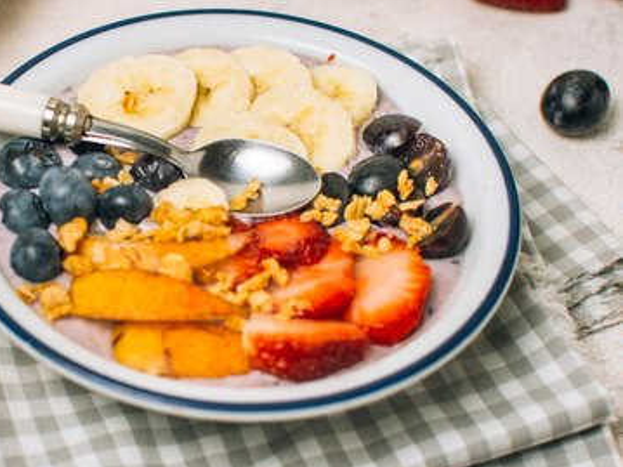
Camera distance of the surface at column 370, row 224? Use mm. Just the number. 500
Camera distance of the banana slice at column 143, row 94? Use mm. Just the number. 533
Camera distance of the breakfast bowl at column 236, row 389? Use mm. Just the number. 449
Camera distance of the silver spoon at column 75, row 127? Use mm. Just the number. 507
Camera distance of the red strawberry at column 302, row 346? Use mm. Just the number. 454
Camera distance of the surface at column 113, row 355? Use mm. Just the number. 462
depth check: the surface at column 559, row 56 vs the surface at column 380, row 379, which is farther surface at column 559, row 56
